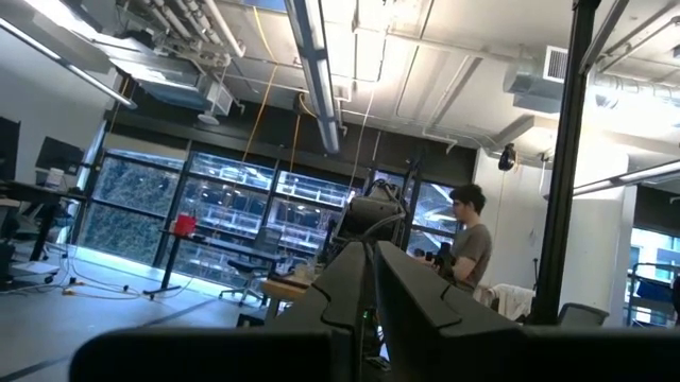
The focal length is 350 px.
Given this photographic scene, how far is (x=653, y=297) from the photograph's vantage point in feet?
10.686

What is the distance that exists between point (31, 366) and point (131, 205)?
9.490 ft

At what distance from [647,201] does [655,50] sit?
2.501 meters

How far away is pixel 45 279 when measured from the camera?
376.1 cm

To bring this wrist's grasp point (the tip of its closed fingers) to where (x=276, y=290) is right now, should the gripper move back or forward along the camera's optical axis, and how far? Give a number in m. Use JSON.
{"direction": "forward", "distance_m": 1.882}

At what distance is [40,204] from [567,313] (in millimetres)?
4776

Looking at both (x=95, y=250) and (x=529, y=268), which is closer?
(x=529, y=268)

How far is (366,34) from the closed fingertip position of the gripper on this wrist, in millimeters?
3100

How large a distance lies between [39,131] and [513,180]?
18.130 feet

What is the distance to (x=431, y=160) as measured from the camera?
4648 mm

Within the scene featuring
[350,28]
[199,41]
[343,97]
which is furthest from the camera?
[343,97]

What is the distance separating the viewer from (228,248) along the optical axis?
14.543 feet

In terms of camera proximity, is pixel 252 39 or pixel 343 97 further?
pixel 343 97

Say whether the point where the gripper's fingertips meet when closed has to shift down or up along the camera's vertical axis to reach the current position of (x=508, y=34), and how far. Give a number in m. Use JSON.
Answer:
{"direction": "up", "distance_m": 1.219}

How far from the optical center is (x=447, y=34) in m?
2.704

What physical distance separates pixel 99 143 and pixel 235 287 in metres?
2.687

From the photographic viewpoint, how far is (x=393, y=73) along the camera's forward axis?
11.023ft

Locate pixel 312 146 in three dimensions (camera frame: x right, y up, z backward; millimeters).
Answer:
(-403, 655, -4776)

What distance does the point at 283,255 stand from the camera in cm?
451.9

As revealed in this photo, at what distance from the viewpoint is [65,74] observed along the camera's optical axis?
397.3 centimetres

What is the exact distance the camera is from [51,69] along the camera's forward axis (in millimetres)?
3805

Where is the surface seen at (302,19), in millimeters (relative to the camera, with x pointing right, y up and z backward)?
(-279, 1227, -2406)

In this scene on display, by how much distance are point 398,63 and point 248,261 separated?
121.64 inches

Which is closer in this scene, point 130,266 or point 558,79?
point 558,79

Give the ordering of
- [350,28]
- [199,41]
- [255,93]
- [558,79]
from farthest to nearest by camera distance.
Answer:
[255,93] → [199,41] → [350,28] → [558,79]

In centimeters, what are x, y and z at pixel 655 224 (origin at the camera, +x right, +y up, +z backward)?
(376.1, -36.3, -409.5)

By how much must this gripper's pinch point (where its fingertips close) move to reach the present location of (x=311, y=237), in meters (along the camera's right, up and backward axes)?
(-0.412, -0.553, -4.490)
